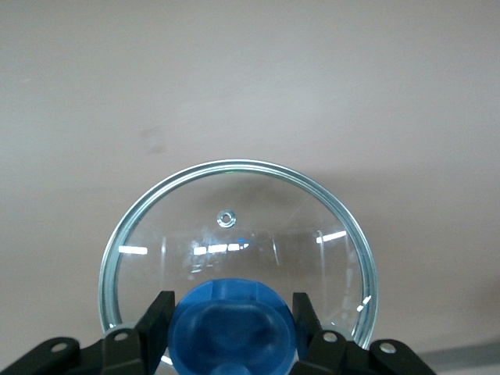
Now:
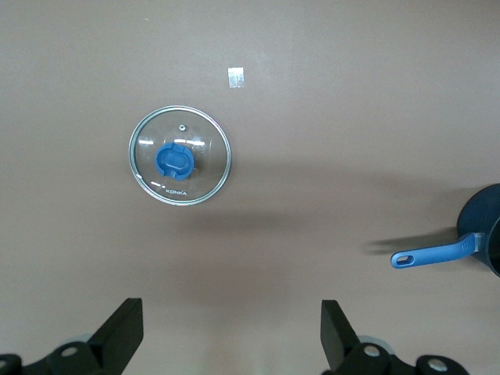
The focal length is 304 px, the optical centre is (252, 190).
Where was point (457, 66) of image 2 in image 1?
[478, 89]
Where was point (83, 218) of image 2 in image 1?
out of view
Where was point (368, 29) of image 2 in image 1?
[329, 53]
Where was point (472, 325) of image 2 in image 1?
out of view
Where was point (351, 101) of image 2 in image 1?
[319, 157]
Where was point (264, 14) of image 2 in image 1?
[177, 54]
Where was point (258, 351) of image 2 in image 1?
out of view
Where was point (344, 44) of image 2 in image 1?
[297, 78]
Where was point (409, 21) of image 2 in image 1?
[390, 34]
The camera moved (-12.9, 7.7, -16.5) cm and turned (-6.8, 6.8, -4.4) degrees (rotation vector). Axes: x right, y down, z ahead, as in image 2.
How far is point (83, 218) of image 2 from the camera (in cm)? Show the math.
Match in image 1: out of view, so can't triangulate
Depth by eye ≈ 54.5 cm
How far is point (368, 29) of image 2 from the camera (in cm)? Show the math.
Match in image 1: (329, 53)
Lens distortion: small
Without the rotation = (329, 53) rotated by (6.8, -6.8, 4.4) degrees = (307, 17)
Disparity in x = 307 − 368 = -61 px
Pixels from centre = 307 − 252 = 55 px
Depth = (focal length × move right − pixels from centre × move ahead) ÷ disparity = (304 × (-12.9) − 55 × (-16.5)) ÷ (-61) = (-3921.6 − (-907.5)) ÷ (-61) = -3014.1 ÷ (-61) = 49.4 cm
